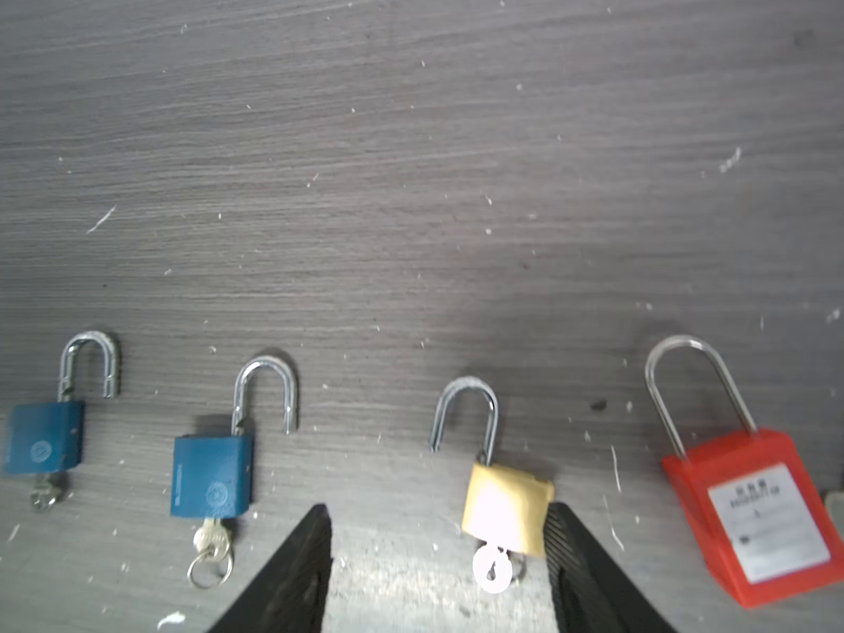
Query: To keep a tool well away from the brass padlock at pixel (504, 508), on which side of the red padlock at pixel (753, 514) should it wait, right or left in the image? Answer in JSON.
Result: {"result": "right"}
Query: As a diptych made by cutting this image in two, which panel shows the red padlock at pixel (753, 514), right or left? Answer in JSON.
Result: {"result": "right"}
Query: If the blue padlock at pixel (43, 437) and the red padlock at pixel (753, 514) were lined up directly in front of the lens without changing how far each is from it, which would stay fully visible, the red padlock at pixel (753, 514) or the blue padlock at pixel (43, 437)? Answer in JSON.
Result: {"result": "the red padlock"}
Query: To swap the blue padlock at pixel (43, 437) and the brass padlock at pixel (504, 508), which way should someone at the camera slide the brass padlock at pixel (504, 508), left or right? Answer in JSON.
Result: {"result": "left"}
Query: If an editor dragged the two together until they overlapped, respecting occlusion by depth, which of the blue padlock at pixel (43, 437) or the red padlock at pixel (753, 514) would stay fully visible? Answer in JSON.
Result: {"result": "the red padlock"}
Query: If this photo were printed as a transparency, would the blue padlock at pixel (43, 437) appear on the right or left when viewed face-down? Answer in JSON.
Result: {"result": "right"}
